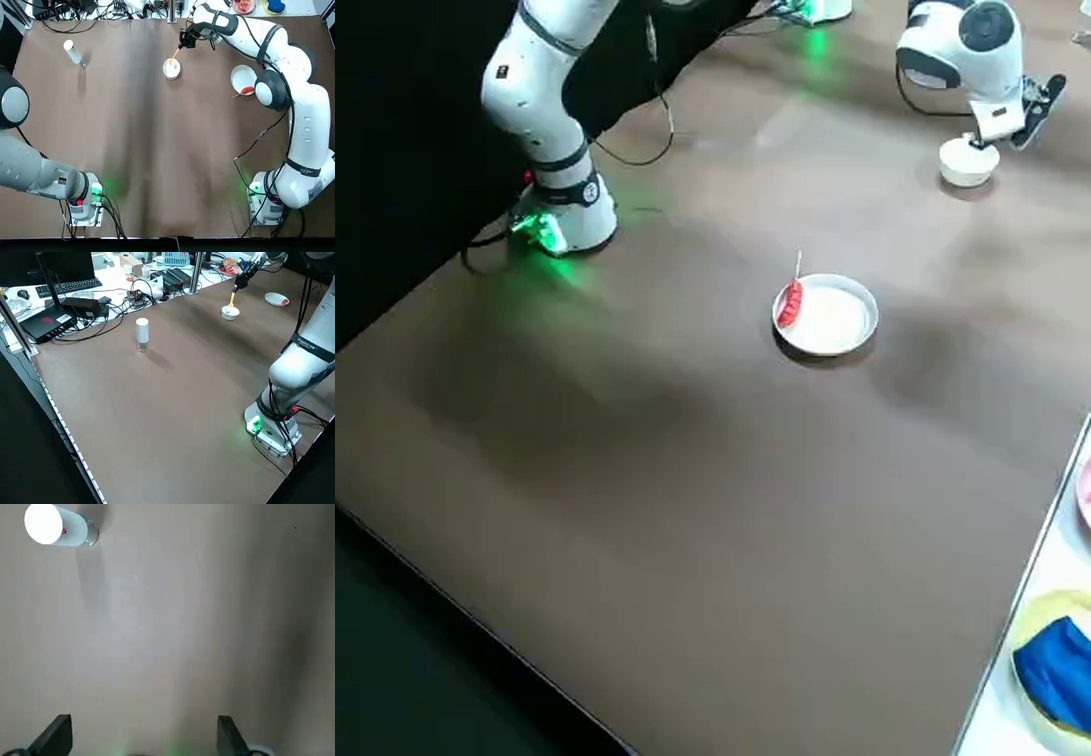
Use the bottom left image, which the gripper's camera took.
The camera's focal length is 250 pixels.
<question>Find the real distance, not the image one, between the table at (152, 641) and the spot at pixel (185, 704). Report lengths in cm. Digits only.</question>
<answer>19.5</answer>
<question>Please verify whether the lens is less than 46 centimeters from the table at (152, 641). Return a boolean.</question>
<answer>false</answer>
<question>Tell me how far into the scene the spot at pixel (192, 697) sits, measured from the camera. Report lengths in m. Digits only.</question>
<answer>0.642</answer>
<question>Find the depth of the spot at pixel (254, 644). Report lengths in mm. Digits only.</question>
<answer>596</answer>
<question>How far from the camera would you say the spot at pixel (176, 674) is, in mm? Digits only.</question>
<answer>625</answer>
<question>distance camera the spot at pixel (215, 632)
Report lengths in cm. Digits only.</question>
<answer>59.1</answer>
